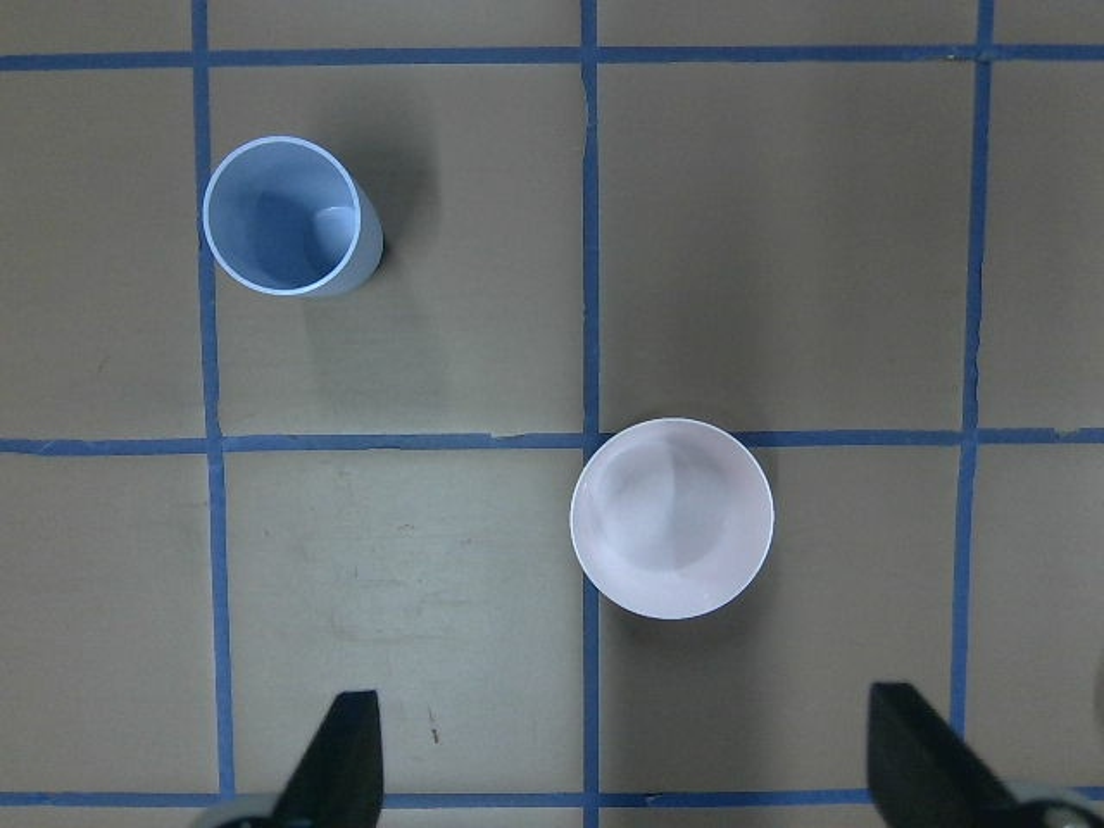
- Check whether the pale pink bowl measures more than 30cm from side to side. Yes or no?
- no
